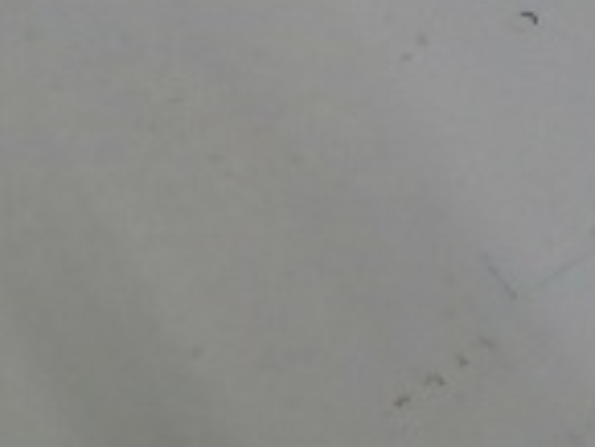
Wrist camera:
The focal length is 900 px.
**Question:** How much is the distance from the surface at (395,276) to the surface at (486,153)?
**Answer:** About 49 mm.

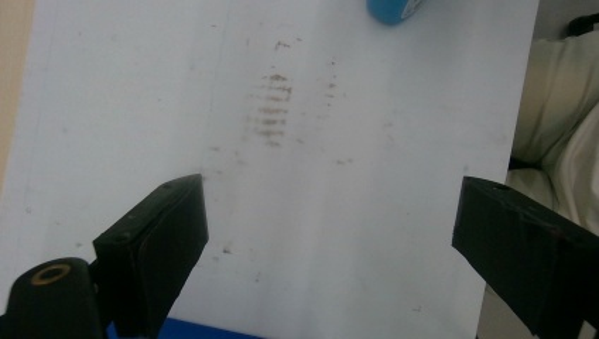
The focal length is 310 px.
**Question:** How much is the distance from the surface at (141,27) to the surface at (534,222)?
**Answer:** About 367 mm.

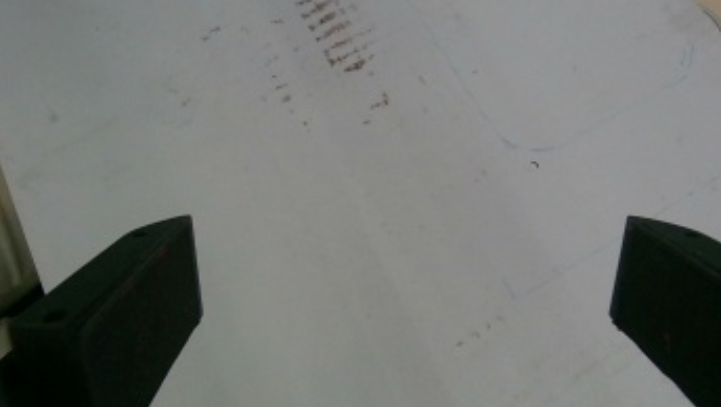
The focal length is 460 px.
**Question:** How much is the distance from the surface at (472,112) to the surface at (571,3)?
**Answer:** About 128 mm.

